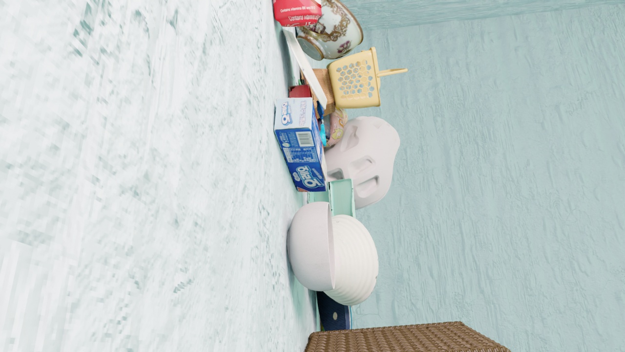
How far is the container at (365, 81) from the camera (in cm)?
102.0
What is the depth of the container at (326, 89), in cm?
100.7
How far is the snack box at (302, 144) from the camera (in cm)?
72.6
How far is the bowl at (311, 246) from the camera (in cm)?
68.4
